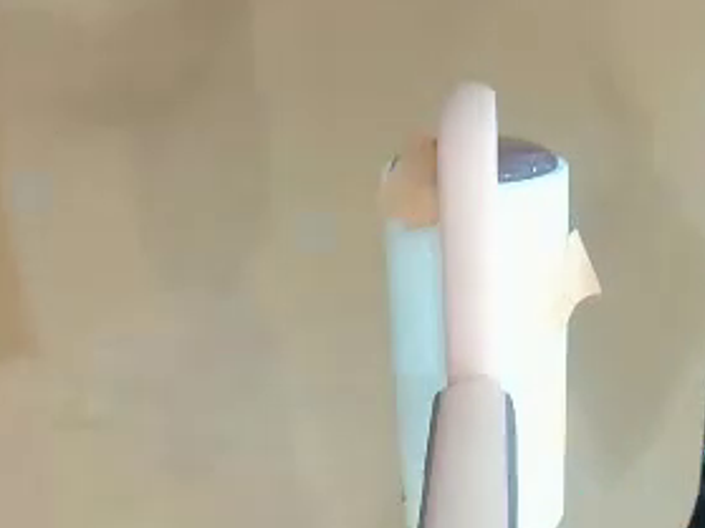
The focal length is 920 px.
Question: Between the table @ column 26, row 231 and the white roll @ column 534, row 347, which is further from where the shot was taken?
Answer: table

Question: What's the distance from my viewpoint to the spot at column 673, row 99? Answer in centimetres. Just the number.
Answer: 62.7

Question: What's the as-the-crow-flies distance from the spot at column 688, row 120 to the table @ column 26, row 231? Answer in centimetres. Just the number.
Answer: 53.2

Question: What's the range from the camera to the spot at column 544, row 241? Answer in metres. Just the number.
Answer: 0.187

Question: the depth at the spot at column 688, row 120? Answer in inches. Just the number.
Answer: 25.8

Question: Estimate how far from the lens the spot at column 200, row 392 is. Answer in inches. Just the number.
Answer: 12.9

